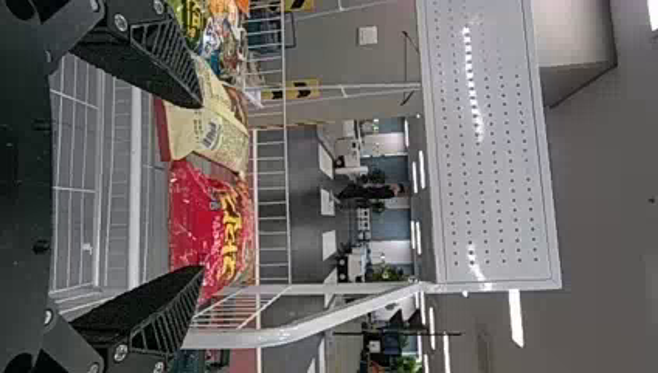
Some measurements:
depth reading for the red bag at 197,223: 37 cm.
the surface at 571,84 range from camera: 234 cm.
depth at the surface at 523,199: 55 cm.
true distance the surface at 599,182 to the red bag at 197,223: 269 cm.
